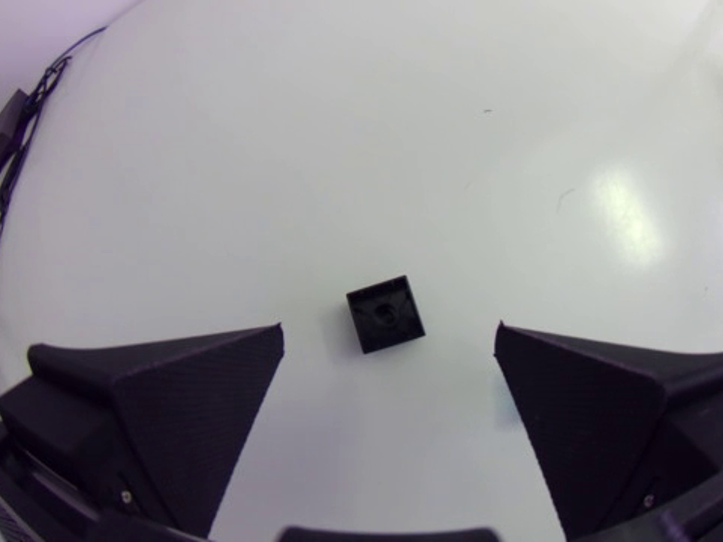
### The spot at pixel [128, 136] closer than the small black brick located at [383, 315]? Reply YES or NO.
NO

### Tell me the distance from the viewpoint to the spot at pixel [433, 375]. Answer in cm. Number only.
17.6

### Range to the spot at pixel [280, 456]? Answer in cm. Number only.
18.0

